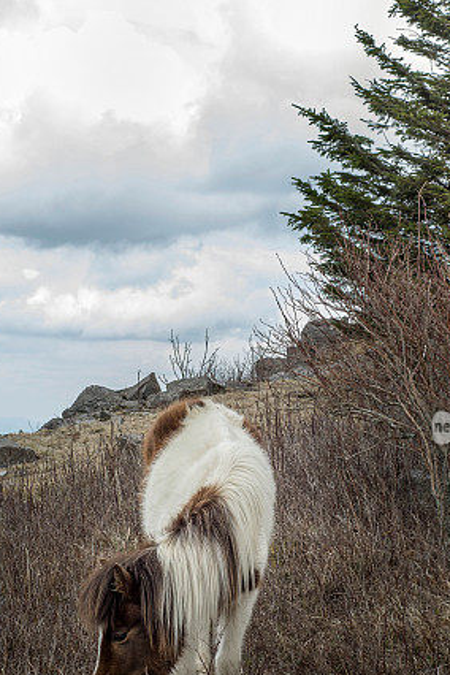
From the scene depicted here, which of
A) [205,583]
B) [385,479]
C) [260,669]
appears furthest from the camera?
[385,479]

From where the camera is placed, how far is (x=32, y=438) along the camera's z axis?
14.1 metres

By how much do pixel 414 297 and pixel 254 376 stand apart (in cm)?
930

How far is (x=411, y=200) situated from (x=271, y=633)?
33.6ft

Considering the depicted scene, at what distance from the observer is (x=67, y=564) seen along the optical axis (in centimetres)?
669

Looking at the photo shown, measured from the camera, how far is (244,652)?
16.2 feet

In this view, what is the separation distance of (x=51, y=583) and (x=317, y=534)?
2031 mm

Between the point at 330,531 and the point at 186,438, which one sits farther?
the point at 330,531

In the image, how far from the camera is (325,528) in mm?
6915

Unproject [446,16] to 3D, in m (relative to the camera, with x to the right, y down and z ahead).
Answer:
(3.81, -5.47, 16.02)

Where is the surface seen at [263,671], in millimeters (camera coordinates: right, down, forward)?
(196, 1698, 4465)

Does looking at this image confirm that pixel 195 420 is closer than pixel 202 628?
No

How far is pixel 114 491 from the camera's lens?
929cm

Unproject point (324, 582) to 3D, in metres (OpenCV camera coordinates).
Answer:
(0.68, 1.68, 6.07)

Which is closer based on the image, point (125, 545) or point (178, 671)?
point (178, 671)

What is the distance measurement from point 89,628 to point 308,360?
13.4 ft

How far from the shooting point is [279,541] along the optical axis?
703 centimetres

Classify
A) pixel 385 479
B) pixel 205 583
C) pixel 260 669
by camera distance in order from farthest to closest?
1. pixel 385 479
2. pixel 260 669
3. pixel 205 583

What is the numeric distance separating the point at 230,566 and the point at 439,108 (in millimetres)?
13091

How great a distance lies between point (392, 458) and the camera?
761 cm

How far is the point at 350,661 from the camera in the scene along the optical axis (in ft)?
15.2

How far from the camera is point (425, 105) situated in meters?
15.2

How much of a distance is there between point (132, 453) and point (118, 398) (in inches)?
236
